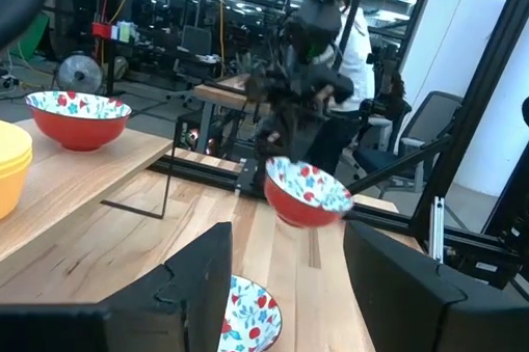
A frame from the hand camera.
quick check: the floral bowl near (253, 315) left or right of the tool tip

left

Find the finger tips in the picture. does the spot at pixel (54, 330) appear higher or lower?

lower

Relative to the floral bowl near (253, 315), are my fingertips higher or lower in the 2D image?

higher

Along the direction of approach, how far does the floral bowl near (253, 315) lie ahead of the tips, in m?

0.221 metres

